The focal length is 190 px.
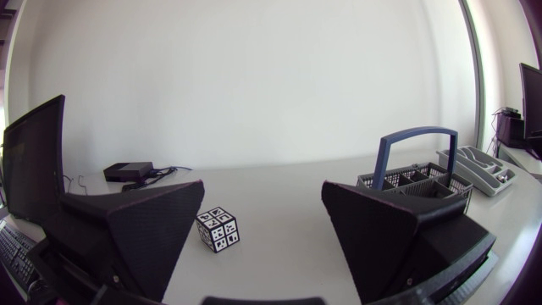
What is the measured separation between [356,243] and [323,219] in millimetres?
366

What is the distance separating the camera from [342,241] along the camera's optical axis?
8.2 cm

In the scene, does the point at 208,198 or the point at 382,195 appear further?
the point at 208,198

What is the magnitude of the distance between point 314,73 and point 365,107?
0.269m

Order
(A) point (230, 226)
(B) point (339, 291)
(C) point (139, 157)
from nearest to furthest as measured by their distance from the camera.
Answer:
(B) point (339, 291)
(A) point (230, 226)
(C) point (139, 157)

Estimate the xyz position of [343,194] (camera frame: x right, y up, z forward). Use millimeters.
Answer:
(40, -28, 87)

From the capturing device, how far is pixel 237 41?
27.26 inches

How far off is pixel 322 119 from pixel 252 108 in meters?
0.285

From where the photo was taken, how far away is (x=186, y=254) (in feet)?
0.995

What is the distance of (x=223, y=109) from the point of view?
751 mm

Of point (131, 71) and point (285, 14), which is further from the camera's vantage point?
point (131, 71)

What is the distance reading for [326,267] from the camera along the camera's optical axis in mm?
256

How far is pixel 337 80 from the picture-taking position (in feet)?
2.361

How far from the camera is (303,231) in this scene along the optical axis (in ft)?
1.188

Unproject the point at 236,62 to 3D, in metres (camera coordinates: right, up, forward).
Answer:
(-0.104, 0.300, 0.711)

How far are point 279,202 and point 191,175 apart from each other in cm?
41.0

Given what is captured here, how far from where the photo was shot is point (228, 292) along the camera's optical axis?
0.722ft

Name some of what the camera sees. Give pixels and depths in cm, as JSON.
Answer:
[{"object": "cube", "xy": [218, 230], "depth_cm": 31.2}]
